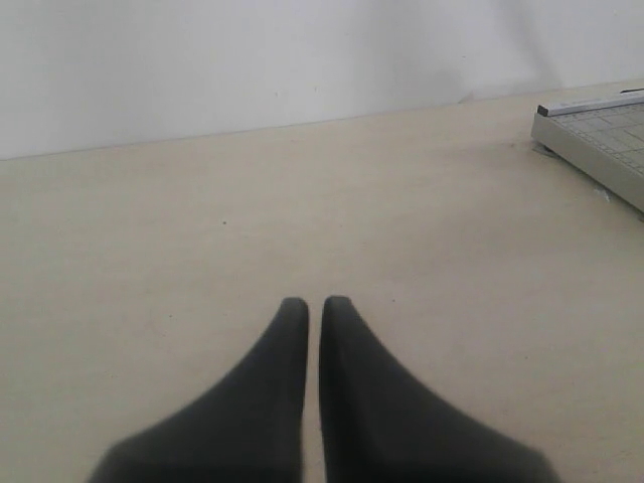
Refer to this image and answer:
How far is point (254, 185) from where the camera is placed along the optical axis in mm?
537

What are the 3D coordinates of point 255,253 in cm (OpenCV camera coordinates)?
(-5.7, 3.0, 43.4)

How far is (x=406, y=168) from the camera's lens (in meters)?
0.557

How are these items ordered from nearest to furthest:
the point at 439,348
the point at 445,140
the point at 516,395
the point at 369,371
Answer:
1. the point at 369,371
2. the point at 516,395
3. the point at 439,348
4. the point at 445,140

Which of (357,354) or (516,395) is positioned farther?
(516,395)

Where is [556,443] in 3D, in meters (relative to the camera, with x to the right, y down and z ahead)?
(0.131, 0.124, 0.278)

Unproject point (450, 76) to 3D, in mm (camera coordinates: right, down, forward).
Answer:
(180, -196, 687)

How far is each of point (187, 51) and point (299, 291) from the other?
354mm

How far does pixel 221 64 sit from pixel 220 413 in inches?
23.32

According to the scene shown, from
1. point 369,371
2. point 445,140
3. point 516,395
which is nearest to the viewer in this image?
point 369,371

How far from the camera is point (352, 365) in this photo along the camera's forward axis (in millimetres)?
83

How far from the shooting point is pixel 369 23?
0.622 meters

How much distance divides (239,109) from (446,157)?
0.884ft

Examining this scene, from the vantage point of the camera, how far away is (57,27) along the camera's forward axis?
548 millimetres

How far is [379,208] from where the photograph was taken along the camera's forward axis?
0.488 metres

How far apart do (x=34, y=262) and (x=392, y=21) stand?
48.4 centimetres

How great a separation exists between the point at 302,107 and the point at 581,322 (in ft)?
1.424

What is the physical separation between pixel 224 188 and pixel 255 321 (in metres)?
0.207

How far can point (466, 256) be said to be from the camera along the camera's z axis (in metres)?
0.421

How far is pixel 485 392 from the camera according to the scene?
0.306 m

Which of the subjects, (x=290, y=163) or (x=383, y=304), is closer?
(x=383, y=304)

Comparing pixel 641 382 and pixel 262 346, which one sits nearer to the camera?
pixel 262 346

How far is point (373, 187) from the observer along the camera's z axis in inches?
20.64
